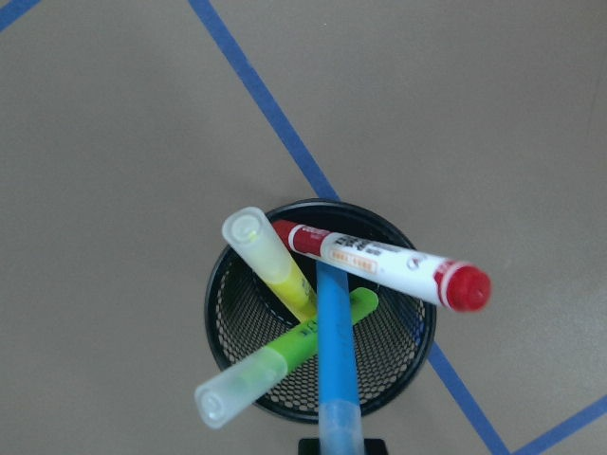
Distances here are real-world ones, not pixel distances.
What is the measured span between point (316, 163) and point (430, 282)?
0.476 ft

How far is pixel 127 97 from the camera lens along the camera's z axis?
254 mm

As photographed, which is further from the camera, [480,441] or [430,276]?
[480,441]

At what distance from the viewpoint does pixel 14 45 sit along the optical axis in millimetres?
252

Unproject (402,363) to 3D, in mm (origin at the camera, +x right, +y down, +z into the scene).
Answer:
(40, 56, 179)

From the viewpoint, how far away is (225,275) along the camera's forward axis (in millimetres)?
174

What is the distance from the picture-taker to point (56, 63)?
0.829 feet

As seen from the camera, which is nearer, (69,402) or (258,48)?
(258,48)

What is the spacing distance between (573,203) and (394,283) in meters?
0.178

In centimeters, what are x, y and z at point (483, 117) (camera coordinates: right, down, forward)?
(10.4, -6.3, 25.2)

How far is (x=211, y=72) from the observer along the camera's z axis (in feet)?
0.827

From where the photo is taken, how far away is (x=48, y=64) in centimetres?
25.3

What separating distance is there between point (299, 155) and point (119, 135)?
0.347ft

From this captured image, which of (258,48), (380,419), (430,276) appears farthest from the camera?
(380,419)

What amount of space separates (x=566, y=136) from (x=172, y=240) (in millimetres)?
239

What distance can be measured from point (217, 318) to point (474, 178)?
0.170 meters

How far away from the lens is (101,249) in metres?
0.264

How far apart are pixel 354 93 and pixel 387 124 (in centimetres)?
2.6

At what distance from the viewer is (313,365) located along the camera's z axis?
0.215m

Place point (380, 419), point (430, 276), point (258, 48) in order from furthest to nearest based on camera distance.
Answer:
point (380, 419) > point (258, 48) > point (430, 276)

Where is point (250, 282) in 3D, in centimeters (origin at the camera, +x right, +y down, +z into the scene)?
(-3.1, 3.3, 25.4)

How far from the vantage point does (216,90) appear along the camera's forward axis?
0.253m
